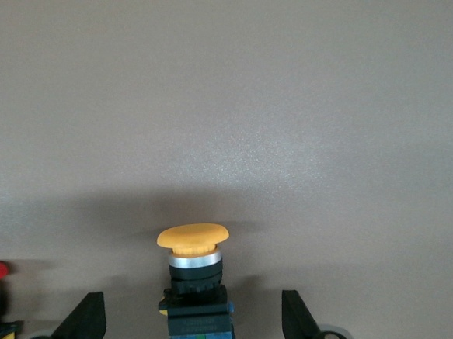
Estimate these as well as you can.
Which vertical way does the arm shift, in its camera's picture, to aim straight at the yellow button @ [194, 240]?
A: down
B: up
B: up
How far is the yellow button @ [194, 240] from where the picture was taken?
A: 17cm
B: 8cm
A: 17cm
